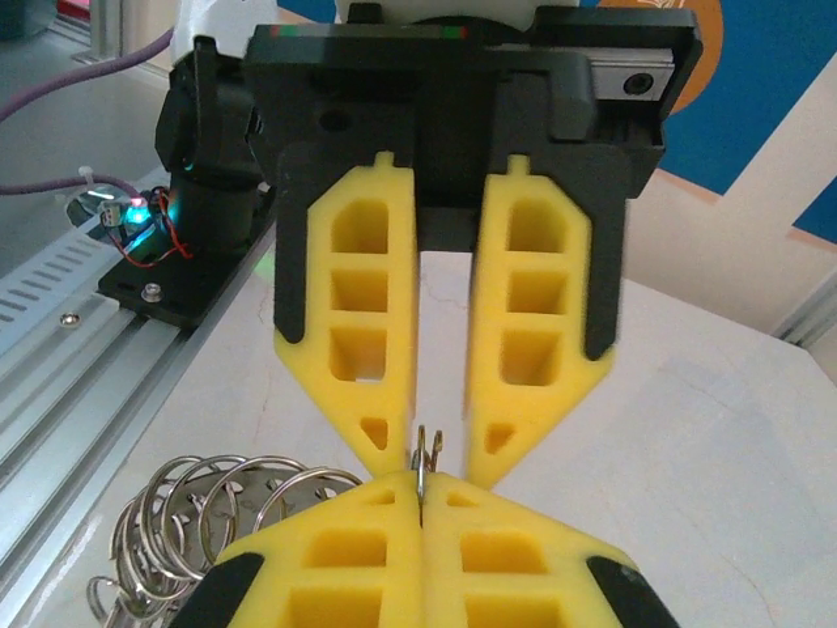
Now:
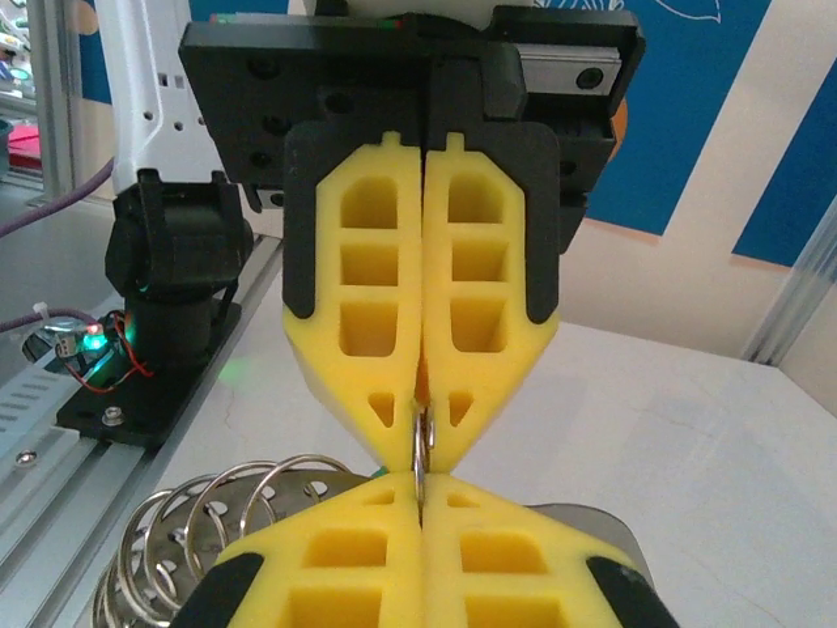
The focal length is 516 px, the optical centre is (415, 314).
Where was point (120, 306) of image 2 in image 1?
[166, 183]
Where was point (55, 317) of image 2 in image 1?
[99, 183]
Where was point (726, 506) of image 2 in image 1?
[724, 475]
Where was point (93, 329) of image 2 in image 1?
[137, 202]
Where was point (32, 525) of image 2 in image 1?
[74, 383]
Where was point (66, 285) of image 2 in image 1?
[110, 152]
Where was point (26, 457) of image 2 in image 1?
[70, 319]
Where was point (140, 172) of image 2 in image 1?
[197, 38]
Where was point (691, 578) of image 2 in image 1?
[676, 534]
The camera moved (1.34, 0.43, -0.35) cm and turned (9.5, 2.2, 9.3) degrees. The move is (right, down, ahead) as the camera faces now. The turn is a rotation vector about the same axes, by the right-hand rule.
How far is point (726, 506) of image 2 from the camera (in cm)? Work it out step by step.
Same point in image 1: (724, 475)
Lens distortion: small
Corrected for the turn = (724, 475) rotated by (-9.5, -2.2, -9.3) degrees = (745, 515)
Disparity in x = 745 - 726 = 19 px
Pixels from centre = 745 - 415 = 330 px
Depth = (focal length · move right - pixels from centre · move ahead) / disparity = (516 · 1.34 - 330 · (-0.35)) / 19 = (691.44 - (-115.5)) / 19 = 806.94 / 19 = 42.5 cm
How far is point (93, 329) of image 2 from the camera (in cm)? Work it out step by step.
Same point in image 1: (137, 202)
Lens distortion: small
Corrected for the turn = (137, 202) rotated by (-9.5, -2.2, -9.3) degrees = (108, 335)
Disparity in x = 108 - 93 = 15 px
Pixels from centre = 108 - 415 = -307 px
Depth = (focal length · move right - pixels from centre · move ahead) / disparity = (516 · 1.34 - (-307) · (-0.35)) / 15 = (691.44 - 107.45) / 15 = 583.99 / 15 = 38.9 cm
